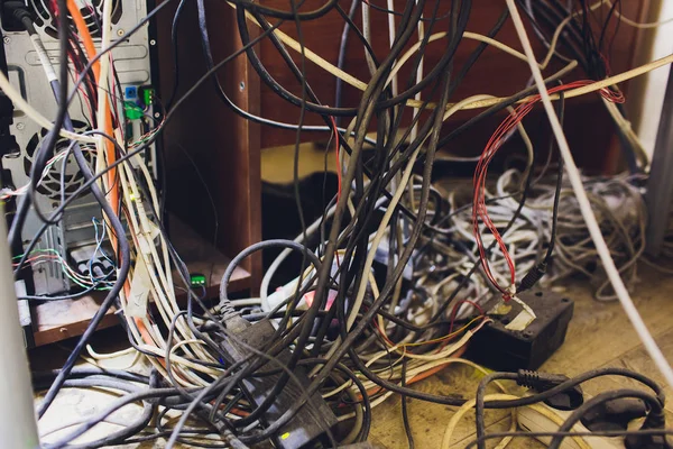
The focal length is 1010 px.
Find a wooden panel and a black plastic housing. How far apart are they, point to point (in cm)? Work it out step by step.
Wooden panel: pixel (89, 304), depth ≈ 112.8 cm
Black plastic housing: pixel (526, 340), depth ≈ 109.1 cm
Gap across the image ≈ 48.2 cm
Depth gap = 112.8 - 109.1 = 3.7 cm
Distance = √(gap across the image² + depth gap²) = √(48.2² + 3.7²) = 48.3 cm
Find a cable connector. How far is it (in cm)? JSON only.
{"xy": [549, 384], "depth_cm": 102.0}
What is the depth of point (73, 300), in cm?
113.1
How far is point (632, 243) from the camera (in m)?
1.38
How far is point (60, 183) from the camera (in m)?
1.09
